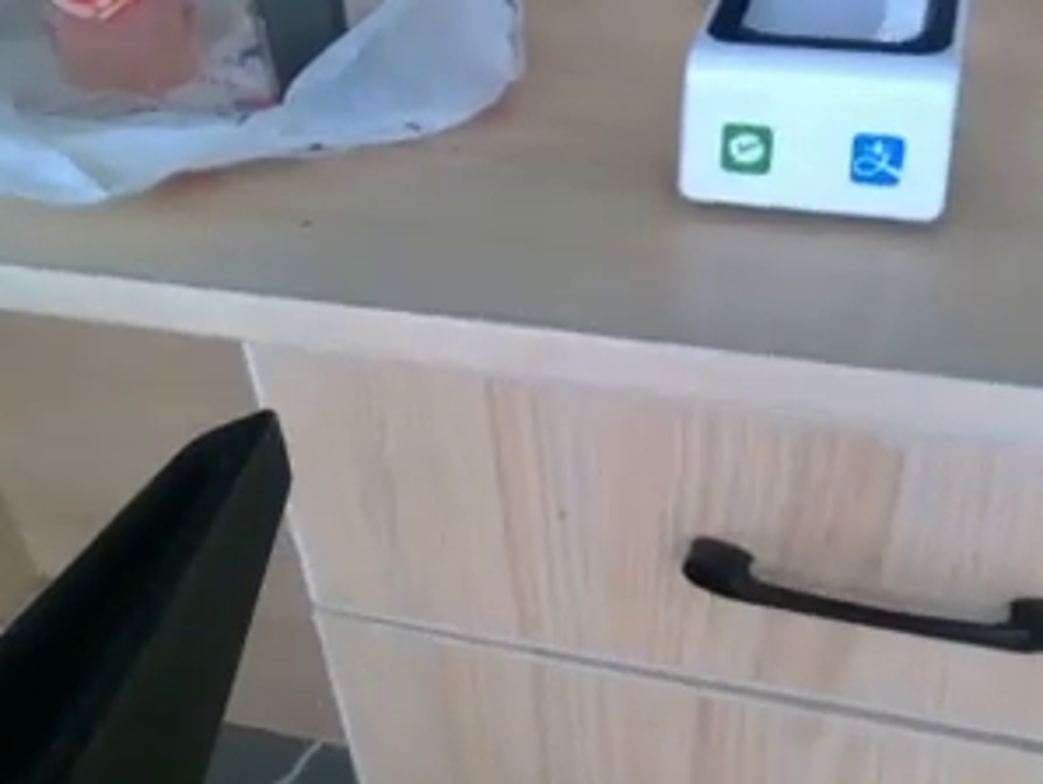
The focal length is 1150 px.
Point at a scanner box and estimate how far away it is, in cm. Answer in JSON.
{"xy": [831, 89], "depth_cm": 38.9}
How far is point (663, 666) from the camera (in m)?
0.46
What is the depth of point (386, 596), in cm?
46.5
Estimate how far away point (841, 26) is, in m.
0.40
